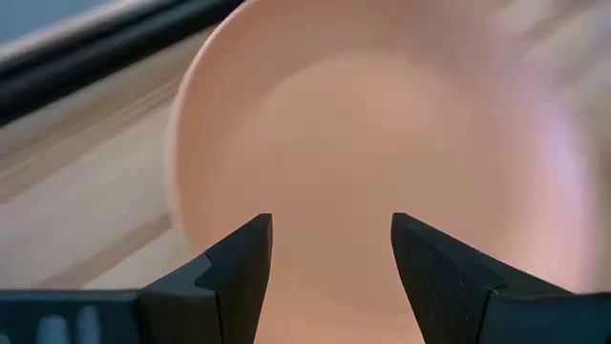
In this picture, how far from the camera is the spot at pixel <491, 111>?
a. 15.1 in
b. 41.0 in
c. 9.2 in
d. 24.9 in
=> c
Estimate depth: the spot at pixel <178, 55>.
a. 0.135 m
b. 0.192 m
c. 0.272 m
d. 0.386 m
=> b
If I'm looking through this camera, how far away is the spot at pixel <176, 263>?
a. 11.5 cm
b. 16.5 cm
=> b
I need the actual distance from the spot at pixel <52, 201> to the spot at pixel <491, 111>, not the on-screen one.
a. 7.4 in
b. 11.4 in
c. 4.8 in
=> b
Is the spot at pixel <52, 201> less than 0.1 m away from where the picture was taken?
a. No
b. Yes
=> a
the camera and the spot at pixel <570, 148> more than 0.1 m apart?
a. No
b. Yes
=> b
